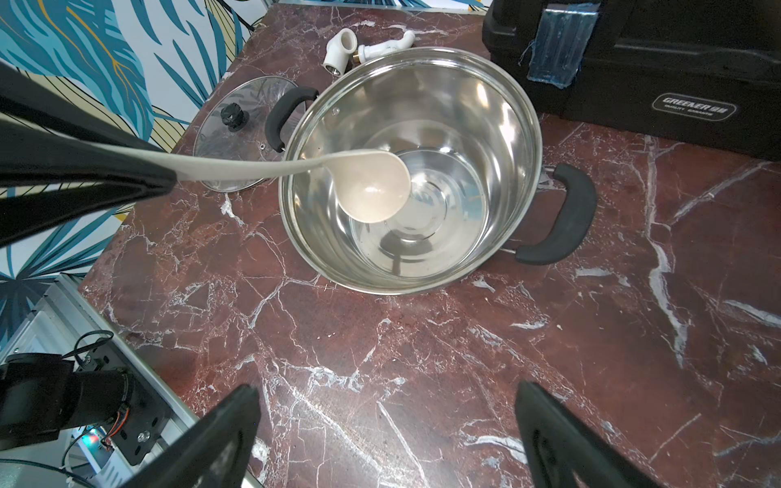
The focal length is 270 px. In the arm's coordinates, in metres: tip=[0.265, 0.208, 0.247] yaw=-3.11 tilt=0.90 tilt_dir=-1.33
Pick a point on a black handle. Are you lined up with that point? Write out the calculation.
Black handle: at (565, 238)
Going straight down, the gripper lands at: (437, 376)
Gap right in the image: about 0.108 m
Gap up in the image: about 0.091 m
Image right, in the arm's axes = (cos(yaw), sin(yaw)) = (cos(-3.11), sin(-3.11)) = (-1.000, -0.032)
Image up, in the arm's axes = (-sin(yaw), cos(yaw)) = (0.032, -1.000)
Move = gap right * image right + gap up * image up = 0.108 * (-1.000, -0.032) + 0.091 * (0.032, -1.000) = (-0.105, -0.094) m
Target = tip + move = (0.265, 0.208) + (-0.105, -0.094) = (0.160, 0.114) m
Length of the move = sqrt((-0.105)^2 + (-0.094)^2) = 0.141 m
Lined up (within 0.02 m)? 0.141 >= 0.02, so no
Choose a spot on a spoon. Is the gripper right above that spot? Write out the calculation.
Spoon: at (370, 173)
Going straight down, the gripper lands at: (437, 376)
Gap right in the image: about -0.050 m
Gap up in the image: about 0.185 m
Image right, in the arm's axes = (cos(yaw), sin(yaw)) = (cos(-3.11), sin(-3.11)) = (-1.000, -0.032)
Image up, in the arm's axes = (-sin(yaw), cos(yaw)) = (0.032, -1.000)
Move = gap right * image right + gap up * image up = -0.050 * (-1.000, -0.032) + 0.185 * (0.032, -1.000) = (0.056, -0.183) m
Target = tip + move = (0.265, 0.208) + (0.056, -0.183) = (0.321, 0.025) m
Length of the move = sqrt(0.056^2 + (-0.183)^2) = 0.191 m
Lined up (within 0.02 m)? 0.191 >= 0.02, so no
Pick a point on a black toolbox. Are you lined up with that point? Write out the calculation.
Black toolbox: at (679, 75)
Going straight down, the gripper lands at: (437, 376)
Gap right in the image: about 0.241 m
Gap up in the image: about 0.240 m
Image right, in the arm's axes = (cos(yaw), sin(yaw)) = (cos(-3.11), sin(-3.11)) = (-1.000, -0.032)
Image up, in the arm's axes = (-sin(yaw), cos(yaw)) = (0.032, -1.000)
Move = gap right * image right + gap up * image up = 0.241 * (-1.000, -0.032) + 0.240 * (0.032, -1.000) = (-0.233, -0.248) m
Target = tip + move = (0.265, 0.208) + (-0.233, -0.248) = (0.032, -0.040) m
Length of the move = sqrt((-0.233)^2 + (-0.248)^2) = 0.340 m
Lined up (within 0.02 m)? 0.340 >= 0.02, so no
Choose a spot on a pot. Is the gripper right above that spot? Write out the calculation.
Pot: at (429, 104)
Going straight down, the gripper lands at: (437, 376)
Gap right in the image: about 0.015 m, ignoring height (the point only appears left of the landing spot because of the viewpoint)
Gap up in the image: about 0.284 m
Image right, in the arm's axes = (cos(yaw), sin(yaw)) = (cos(-3.11), sin(-3.11)) = (-1.000, -0.032)
Image up, in the arm's axes = (-sin(yaw), cos(yaw)) = (0.032, -1.000)
Move = gap right * image right + gap up * image up = 0.015 * (-1.000, -0.032) + 0.284 * (0.032, -1.000) = (-0.006, -0.284) m
Target = tip + move = (0.265, 0.208) + (-0.006, -0.284) = (0.259, -0.076) m
Length of the move = sqrt((-0.006)^2 + (-0.284)^2) = 0.284 m
Lined up (within 0.02 m)? 0.284 >= 0.02, so no
